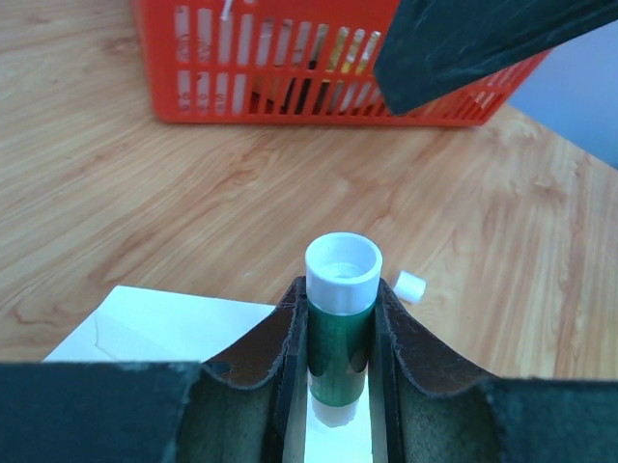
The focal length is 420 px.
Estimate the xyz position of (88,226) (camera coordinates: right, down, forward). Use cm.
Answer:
(-14.4, -0.3, 28.6)

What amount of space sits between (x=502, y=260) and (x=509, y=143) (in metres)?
0.216

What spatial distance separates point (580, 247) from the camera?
41.6 centimetres

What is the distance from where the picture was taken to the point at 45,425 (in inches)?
1.25

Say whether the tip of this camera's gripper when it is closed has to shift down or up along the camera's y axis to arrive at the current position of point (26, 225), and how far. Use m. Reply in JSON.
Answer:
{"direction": "up", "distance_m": 0.023}

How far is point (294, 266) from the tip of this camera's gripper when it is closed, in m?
0.161

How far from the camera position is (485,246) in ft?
1.235

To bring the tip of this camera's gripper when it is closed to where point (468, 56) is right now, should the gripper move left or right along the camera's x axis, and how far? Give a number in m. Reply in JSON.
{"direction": "right", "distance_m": 0.022}

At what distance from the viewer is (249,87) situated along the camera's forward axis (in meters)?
0.349

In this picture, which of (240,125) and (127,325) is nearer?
(127,325)

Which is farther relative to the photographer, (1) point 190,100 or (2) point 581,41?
(2) point 581,41

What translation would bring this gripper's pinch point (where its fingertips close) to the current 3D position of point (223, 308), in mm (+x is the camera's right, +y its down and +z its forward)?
(-64, 29, 117)

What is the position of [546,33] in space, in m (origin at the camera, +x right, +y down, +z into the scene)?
(0.048, -0.040, 0.081)

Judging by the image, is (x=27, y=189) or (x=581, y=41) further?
(x=581, y=41)

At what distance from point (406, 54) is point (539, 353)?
309 millimetres

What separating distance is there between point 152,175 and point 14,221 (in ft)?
0.299

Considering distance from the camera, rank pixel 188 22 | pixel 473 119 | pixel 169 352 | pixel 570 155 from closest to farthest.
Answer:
pixel 169 352
pixel 188 22
pixel 473 119
pixel 570 155

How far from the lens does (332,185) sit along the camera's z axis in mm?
375

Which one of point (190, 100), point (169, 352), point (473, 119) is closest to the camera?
point (169, 352)

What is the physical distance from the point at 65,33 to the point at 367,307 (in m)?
0.442

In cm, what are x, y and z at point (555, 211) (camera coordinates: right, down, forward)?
(27.8, -2.2, 44.6)

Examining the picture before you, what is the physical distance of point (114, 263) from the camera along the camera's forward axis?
27.4 cm

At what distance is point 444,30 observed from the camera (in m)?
0.084

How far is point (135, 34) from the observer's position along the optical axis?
1.449 ft

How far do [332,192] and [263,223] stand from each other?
0.249ft

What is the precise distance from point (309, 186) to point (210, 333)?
16.0cm

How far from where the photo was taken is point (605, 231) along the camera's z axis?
0.448 m
